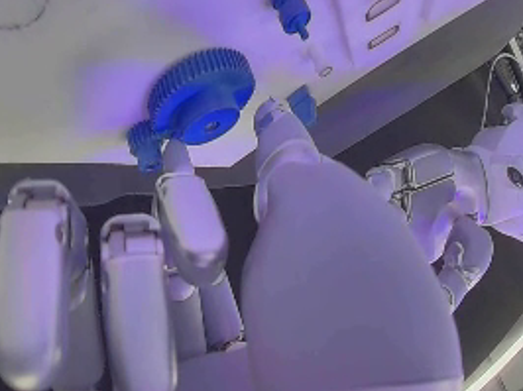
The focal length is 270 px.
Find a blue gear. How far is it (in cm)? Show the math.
Pixel: (201, 95)
Endpoints: (152, 122), (251, 73)
Size in pixels = sqrt((251 - 152)^2 + (122 - 73)^2) = 110 px
Real size: about 5.5 cm
Distance from the camera = focal length * real size / size in pixels = 270 * 5.5 / 110 = 13.5 cm
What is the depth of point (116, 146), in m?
0.15
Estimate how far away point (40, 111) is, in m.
0.09
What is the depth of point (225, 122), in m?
0.15
